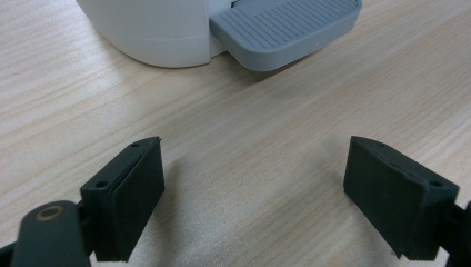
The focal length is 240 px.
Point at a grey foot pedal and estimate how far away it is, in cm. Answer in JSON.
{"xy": [270, 31], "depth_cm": 10.8}
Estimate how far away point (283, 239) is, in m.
0.096
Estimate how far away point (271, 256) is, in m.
0.093
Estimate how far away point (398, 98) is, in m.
0.132
